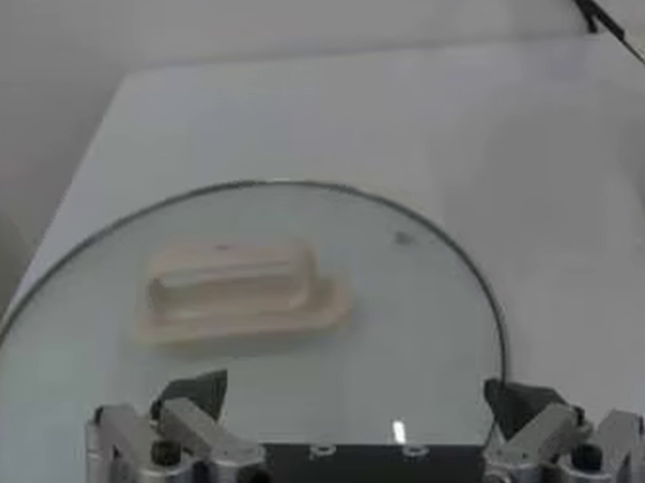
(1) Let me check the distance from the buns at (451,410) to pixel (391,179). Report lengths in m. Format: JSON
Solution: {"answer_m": null}
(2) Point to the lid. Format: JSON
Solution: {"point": [241, 340]}
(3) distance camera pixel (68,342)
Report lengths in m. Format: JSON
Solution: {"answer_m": 0.355}
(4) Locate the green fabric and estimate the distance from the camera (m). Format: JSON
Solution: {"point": null, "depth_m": null}
